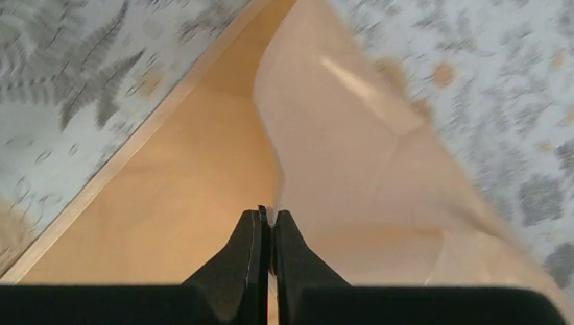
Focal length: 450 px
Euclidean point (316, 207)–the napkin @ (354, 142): 2.0 inches
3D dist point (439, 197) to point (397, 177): 1.9 inches
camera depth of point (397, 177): 13.0 inches
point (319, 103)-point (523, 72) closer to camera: point (319, 103)
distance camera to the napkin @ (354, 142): 12.2 inches
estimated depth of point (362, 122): 12.2 inches
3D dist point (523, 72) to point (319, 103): 8.0 inches
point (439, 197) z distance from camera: 13.9 inches
